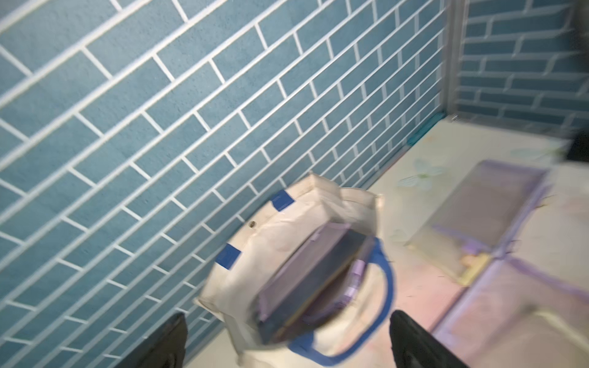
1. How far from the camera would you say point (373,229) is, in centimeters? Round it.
I'd say 31 centimeters.
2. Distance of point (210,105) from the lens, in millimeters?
355 millimeters or so.
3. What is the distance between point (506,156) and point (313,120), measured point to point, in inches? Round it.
approx 19 inches
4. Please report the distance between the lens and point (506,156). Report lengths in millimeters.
503 millimeters or so.
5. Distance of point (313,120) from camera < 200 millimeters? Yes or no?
No
